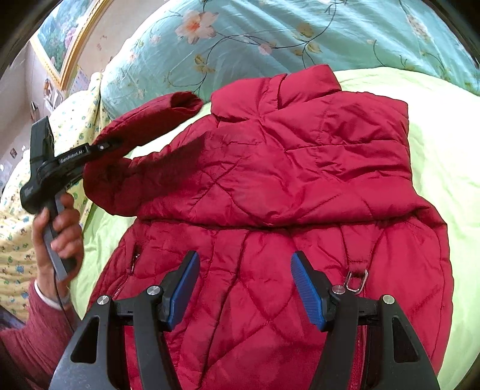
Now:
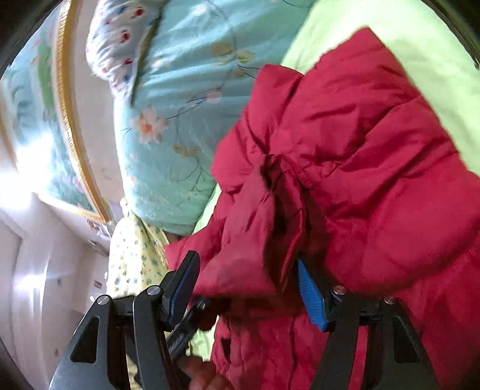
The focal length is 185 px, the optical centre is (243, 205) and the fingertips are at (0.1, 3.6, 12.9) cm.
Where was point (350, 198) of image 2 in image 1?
[341, 164]
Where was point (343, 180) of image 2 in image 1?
[342, 152]
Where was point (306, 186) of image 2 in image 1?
[315, 141]
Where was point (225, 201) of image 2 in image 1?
[207, 123]
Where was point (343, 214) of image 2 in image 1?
[330, 171]
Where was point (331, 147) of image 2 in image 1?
[348, 132]
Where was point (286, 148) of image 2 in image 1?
[315, 112]
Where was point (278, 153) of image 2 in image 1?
[300, 113]
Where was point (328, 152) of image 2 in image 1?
[345, 133]
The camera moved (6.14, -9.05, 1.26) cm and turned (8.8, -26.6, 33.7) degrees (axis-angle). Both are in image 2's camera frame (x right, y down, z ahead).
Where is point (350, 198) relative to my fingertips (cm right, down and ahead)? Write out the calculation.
Match in image 1: (341, 164)
Lens distortion: too large to triangulate
Depth: about 11.5 cm
Right of the camera: about 7.6 cm
Down from the camera: about -0.5 cm
Offset = (right, down, depth) - fingertips = (7.6, -0.5, 11.5) - (0.1, 3.6, 12.9) = (7.5, -4.1, -1.4) cm
Between the fingers? no
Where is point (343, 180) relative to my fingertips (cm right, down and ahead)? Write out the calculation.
Match in image 1: (342, 152)
Lens distortion: too large to triangulate
Depth: about 11.9 cm
Right of the camera: about 7.2 cm
Down from the camera: about -1.8 cm
Offset = (right, down, depth) - fingertips = (7.2, -1.8, 11.9) - (0.1, 3.6, 12.9) = (7.1, -5.4, -1.0) cm
Between the fingers? no
